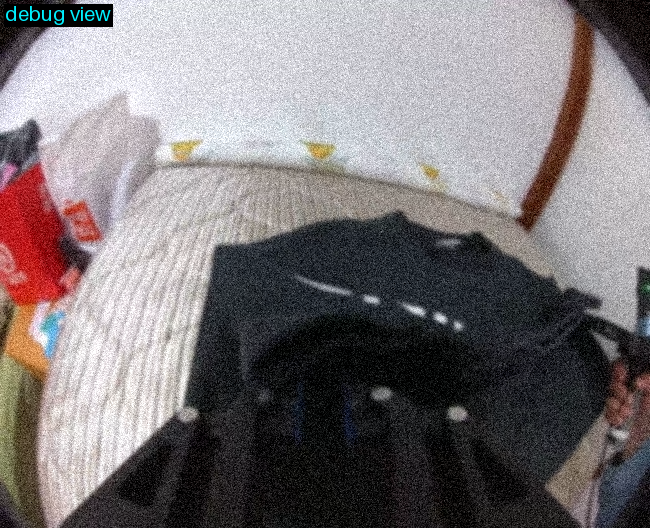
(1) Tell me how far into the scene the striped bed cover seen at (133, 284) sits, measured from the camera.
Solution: 190 millimetres
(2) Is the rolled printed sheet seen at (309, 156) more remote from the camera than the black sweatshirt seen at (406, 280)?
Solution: yep
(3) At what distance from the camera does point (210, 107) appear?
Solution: 335 millimetres
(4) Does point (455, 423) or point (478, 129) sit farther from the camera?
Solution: point (478, 129)
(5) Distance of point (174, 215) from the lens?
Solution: 266 millimetres
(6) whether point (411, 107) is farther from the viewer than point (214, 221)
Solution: yep
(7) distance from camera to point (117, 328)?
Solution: 156 millimetres
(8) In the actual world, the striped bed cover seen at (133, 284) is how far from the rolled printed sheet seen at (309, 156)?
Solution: 336 millimetres
